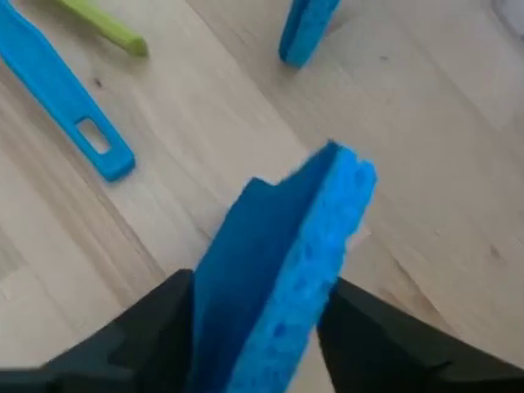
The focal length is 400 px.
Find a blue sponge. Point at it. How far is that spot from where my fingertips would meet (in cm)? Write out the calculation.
Where the fingertips would meet: at (261, 287), depth ≈ 10.9 cm
Blue sponge: at (299, 34), depth ≈ 17.9 cm
Forward = object depth - fingertip depth = 17.9 - 10.9 = 7.0 cm
Right of the fingertips ≈ 2.4 cm
Down from the fingertips ≈ -10.3 cm
Distance = sqrt(forward^2 + right^2 + down^2) = sqrt(7.0^2 + 2.4^2 + (-10.3)^2) = 12.7 cm
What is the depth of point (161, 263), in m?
0.18
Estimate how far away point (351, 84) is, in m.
0.21
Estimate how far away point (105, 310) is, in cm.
17.9
